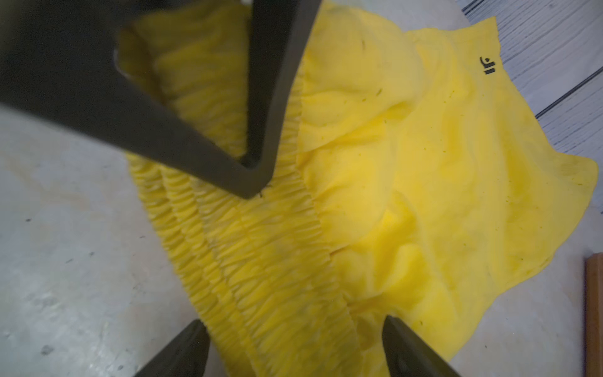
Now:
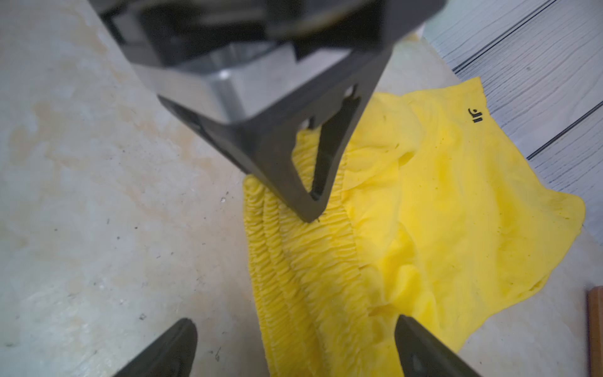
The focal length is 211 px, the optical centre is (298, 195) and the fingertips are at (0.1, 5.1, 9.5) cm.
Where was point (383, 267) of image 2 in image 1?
[375, 248]
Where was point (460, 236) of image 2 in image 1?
[470, 208]
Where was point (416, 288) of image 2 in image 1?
[421, 271]
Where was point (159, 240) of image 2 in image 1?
[70, 236]
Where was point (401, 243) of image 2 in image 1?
[401, 217]
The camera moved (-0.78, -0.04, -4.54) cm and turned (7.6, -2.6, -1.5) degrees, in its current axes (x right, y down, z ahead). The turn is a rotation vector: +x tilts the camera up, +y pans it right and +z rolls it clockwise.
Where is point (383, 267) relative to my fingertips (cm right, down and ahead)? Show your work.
In image 1: (375, 248)
Lens distortion: small, but non-square pixels can throw off triangulation
Estimated depth ≈ 18.1 cm
Right of the camera ≈ 7.4 cm
Down from the camera ≈ 5.7 cm
From the fingertips = (right, down, depth) - fingertips = (7.4, 5.7, 18.1) - (0.1, 5.1, 9.5) = (7.3, 0.6, 8.6) cm
Between the fingers? no
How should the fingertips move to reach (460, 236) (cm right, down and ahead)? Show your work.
In image 1: (470, 208)
Lens distortion: small
With the camera's turn undone = (470, 208) rotated by (-7.6, 2.6, 1.5) degrees = (489, 243)
Shift in x = 489 - 460 = 29 px
Pixels from centre = 489 - 298 = 191 px
Depth = (focal length · move right - pixels from centre · move ahead) / shift = (211 · (-0.78) - 191 · (-4.54)) / 29 = (-164.58 - (-867.14)) / 29 = 702.56 / 29 = 24.2 cm
Right of the camera ≈ 18.7 cm
Down from the camera ≈ 4.4 cm
From the fingertips = (right, down, depth) - fingertips = (18.7, 4.4, 24.2) - (0.1, 5.1, 9.5) = (18.6, -0.7, 14.7) cm
Between the fingers? no
